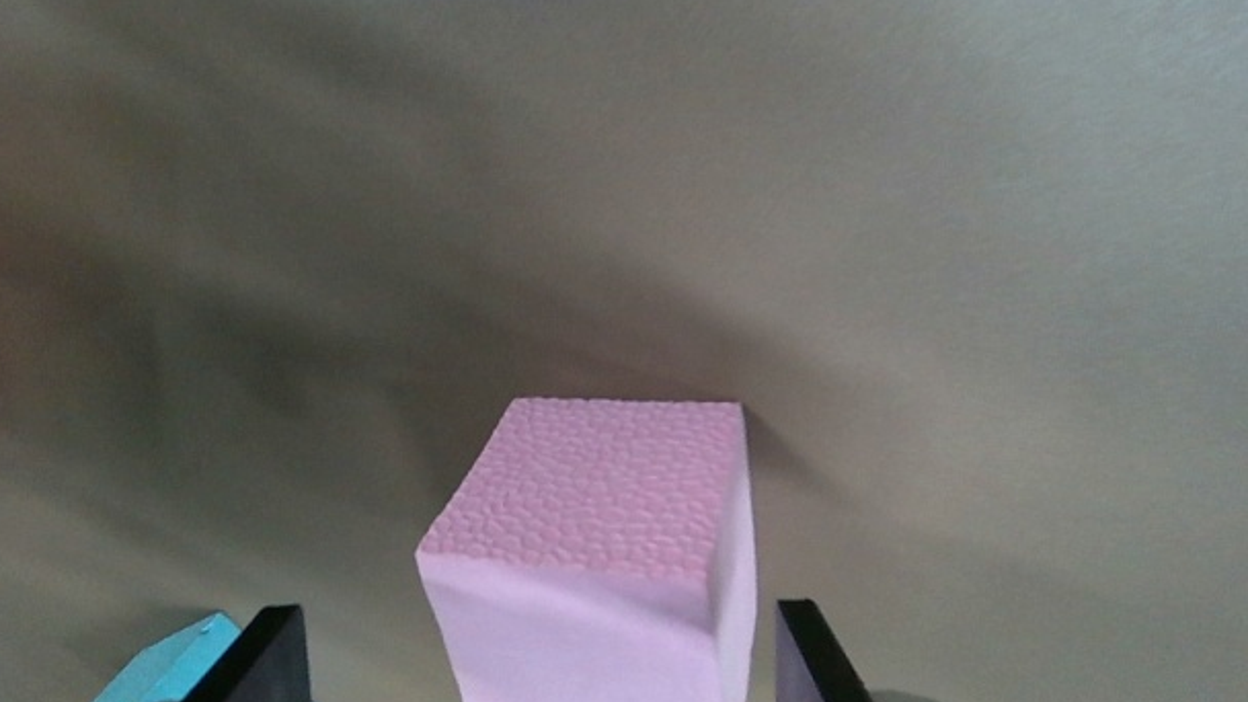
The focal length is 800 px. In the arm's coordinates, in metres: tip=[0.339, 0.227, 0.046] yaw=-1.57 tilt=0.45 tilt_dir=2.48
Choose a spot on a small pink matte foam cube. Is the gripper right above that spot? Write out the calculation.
Small pink matte foam cube: at (602, 600)
Where the gripper would land: (544, 612)
Error right in the image ≈ 0.015 m
Error up in the image ≈ 0.018 m
Image right, in the arm's axes = (cos(yaw), sin(yaw)) = (cos(-1.57), sin(-1.57)) = (0.001, -1.000)
Image up, in the arm's axes = (-sin(yaw), cos(yaw)) = (1.000, 0.001)
Move = error right * image right + error up * image up = 0.015 * (0.001, -1.000) + 0.018 * (1.000, 0.001) = (0.018, -0.015) m
Target = tip + move = (0.339, 0.227) + (0.018, -0.015) = (0.357, 0.212) m
Distance to move = sqrt(0.018^2 + (-0.015)^2) = 0.023 m
Lined up (within 0.02 m)? 0.023 >= 0.02, so no
